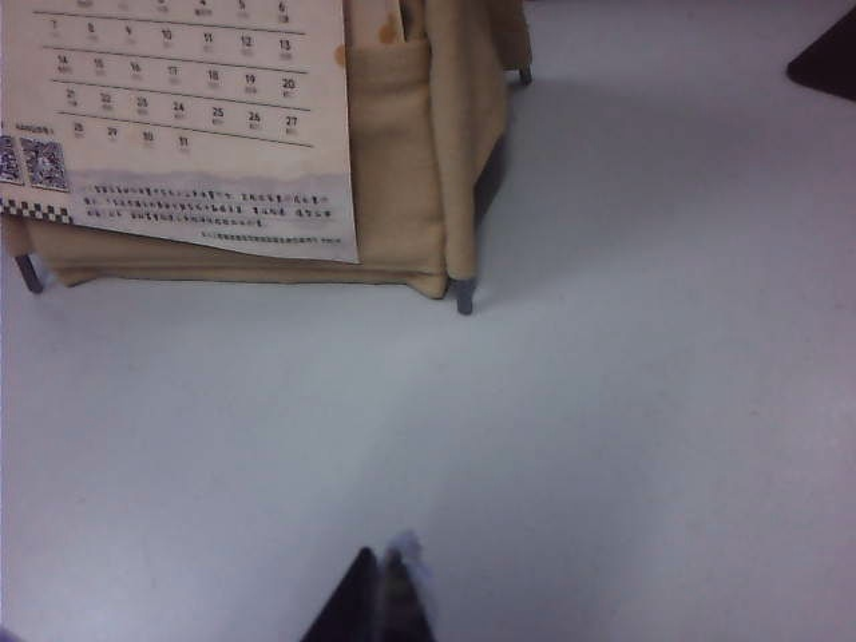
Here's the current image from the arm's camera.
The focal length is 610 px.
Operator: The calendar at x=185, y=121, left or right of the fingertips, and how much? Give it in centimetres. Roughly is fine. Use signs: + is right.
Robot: -7
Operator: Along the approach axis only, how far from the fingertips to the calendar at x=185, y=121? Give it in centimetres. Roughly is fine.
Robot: 14
